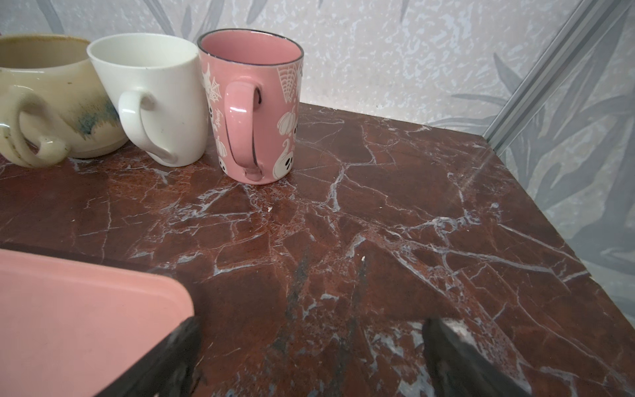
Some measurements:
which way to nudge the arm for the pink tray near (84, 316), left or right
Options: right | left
left
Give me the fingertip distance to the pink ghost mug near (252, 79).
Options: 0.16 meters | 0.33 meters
0.16 meters
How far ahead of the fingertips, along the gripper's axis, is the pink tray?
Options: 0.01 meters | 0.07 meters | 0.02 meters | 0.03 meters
0.03 meters
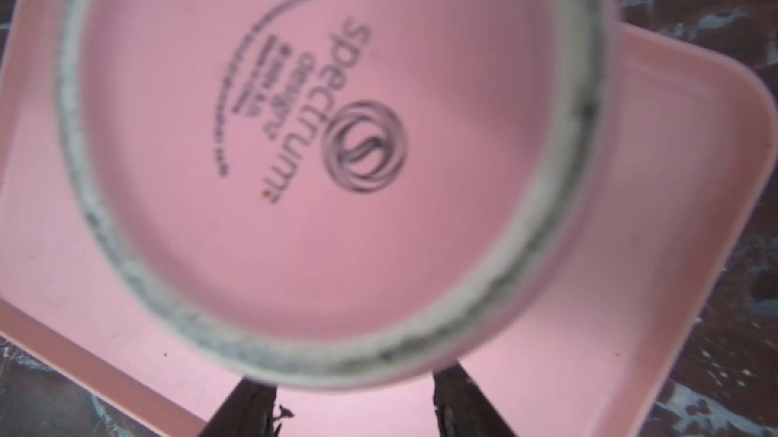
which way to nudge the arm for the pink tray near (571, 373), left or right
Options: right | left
right
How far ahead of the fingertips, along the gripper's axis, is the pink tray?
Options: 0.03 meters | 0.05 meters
0.03 meters
